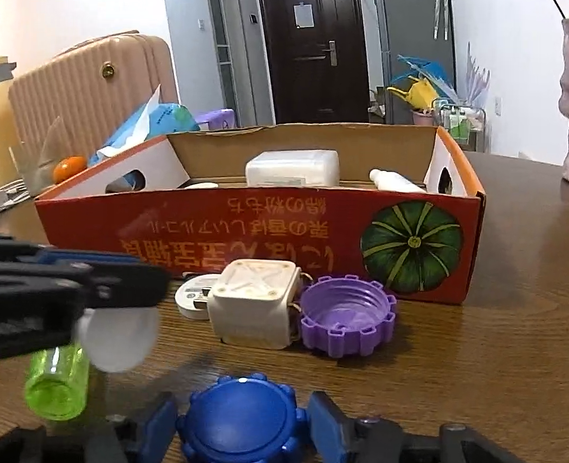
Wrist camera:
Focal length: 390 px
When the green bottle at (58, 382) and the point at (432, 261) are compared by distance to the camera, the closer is the green bottle at (58, 382).
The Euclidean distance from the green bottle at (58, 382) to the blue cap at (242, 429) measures 85 millimetres.
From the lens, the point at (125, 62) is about 544 millimetres away.
